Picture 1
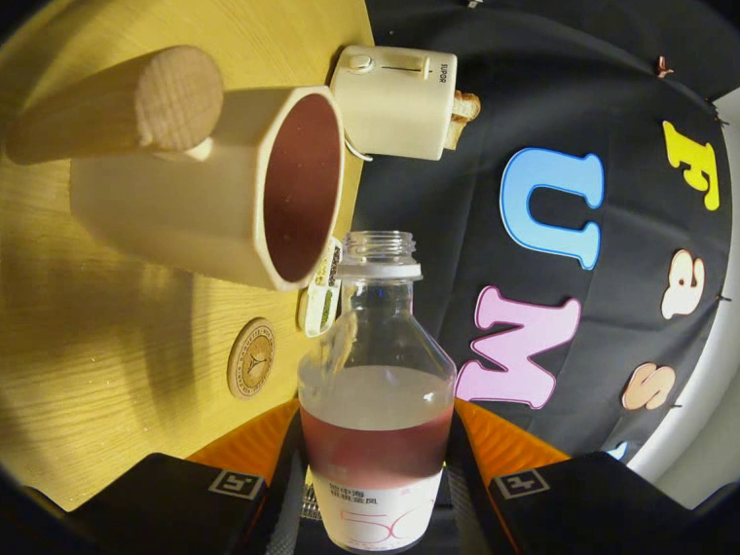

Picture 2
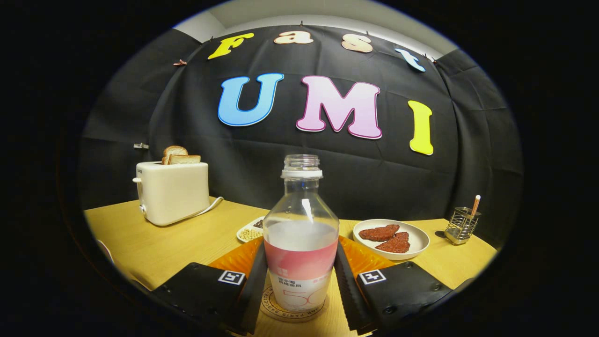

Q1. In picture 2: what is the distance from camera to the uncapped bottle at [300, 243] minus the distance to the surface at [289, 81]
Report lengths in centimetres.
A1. Looks like -45.5 centimeters.

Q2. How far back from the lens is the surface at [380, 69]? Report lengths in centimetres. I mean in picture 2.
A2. 50.0 centimeters.

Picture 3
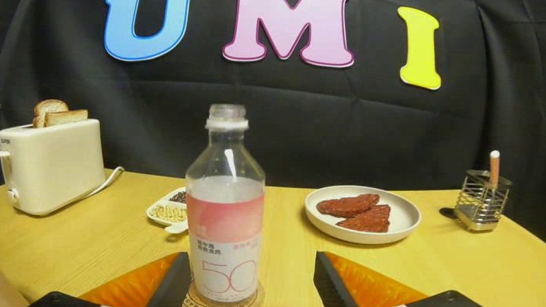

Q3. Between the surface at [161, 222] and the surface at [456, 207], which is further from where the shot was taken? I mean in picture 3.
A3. My answer is the surface at [456, 207].

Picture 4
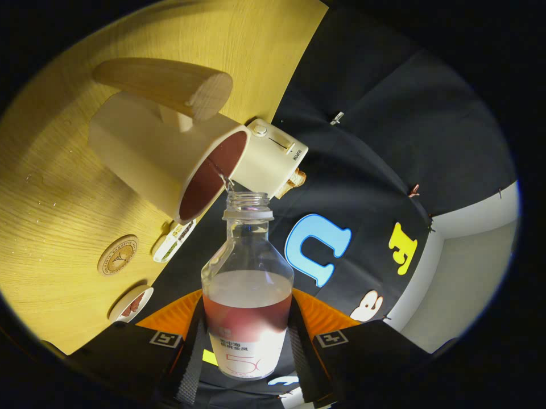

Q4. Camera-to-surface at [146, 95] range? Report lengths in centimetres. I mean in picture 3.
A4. Roughly 62.7 centimeters.

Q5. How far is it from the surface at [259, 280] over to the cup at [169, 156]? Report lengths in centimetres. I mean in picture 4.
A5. Somewhere around 8.8 centimeters.

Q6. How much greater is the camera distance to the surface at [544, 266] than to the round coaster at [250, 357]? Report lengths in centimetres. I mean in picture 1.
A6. The gap is 43.4 centimeters.

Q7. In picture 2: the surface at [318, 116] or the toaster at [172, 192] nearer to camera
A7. the toaster at [172, 192]

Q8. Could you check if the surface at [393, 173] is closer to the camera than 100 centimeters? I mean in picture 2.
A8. Yes.

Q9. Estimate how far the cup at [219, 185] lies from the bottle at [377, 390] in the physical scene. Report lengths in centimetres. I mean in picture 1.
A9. Roughly 8.4 centimeters in a straight line.

